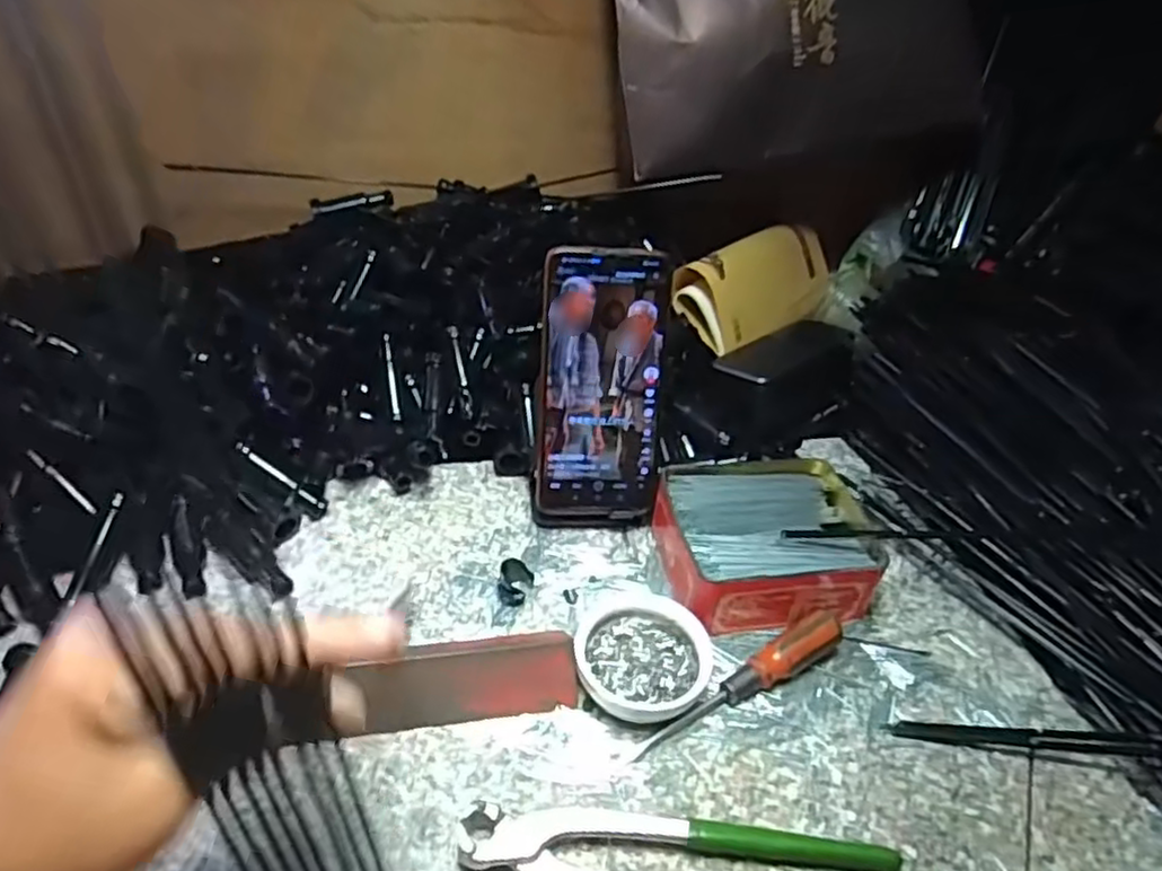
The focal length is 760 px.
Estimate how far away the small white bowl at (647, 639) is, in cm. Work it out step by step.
Opposite edges: (574, 657), (713, 657)
True size across the view ≈ 7.6 cm
Apparent size = 713 - 574 = 139 px
Distance from the camera = focal length * true size / apparent size = 760 * 7.6 / 139 = 41.6 cm
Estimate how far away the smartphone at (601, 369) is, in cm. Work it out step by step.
Opposite edges: (607, 248), (592, 524)
True size across the view ≈ 17.2 cm
Apparent size = sqrt((607 - 592)^2 + (524 - 248)^2) = 276 px
Distance from the camera = focal length * true size / apparent size = 760 * 17.2 / 276 = 47.4 cm
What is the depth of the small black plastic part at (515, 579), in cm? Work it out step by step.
Opposite edges: (514, 557), (514, 607)
True size across the view ≈ 2.9 cm
Apparent size = 607 - 557 = 50 px
Distance from the camera = focal length * true size / apparent size = 760 * 2.9 / 50 = 44.1 cm
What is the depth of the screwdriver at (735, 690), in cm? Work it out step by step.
Opposite edges: (623, 758), (841, 624)
True size across the view ≈ 13.8 cm
Apparent size = sqrt((841 - 623)^2 + (758 - 624)^2) = 256 px
Distance from the camera = focal length * true size / apparent size = 760 * 13.8 / 256 = 41.0 cm
